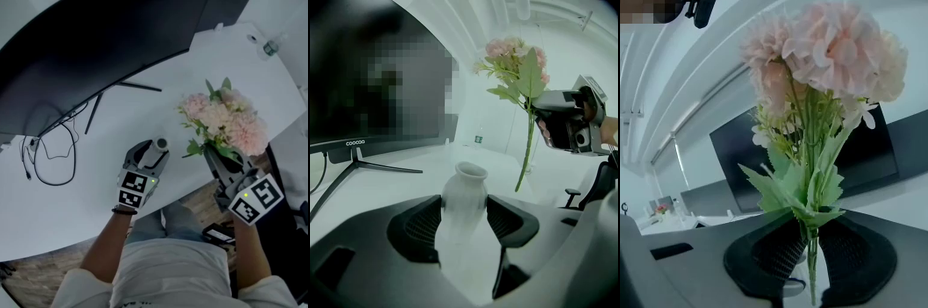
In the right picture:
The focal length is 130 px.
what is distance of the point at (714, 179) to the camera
50.8 inches
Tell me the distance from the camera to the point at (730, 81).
39.3 inches
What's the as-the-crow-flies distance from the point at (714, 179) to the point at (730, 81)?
34.8 inches
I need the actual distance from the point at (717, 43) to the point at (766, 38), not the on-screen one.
44.8 inches
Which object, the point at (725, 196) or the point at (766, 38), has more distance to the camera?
the point at (725, 196)
